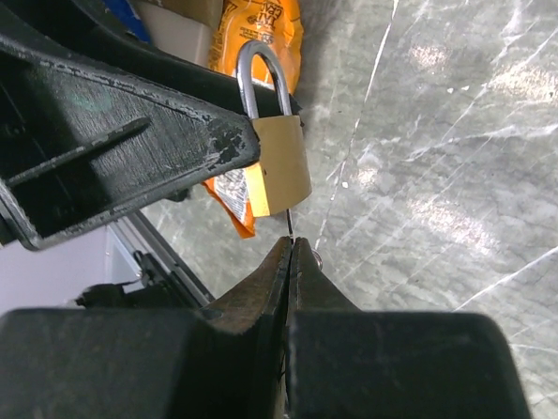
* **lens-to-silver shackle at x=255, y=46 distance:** 0.122 meters
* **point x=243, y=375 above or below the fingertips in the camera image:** below
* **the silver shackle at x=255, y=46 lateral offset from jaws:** 0.012 meters to the left
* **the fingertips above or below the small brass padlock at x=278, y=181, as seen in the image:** below
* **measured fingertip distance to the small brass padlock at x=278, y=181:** 0.036 meters
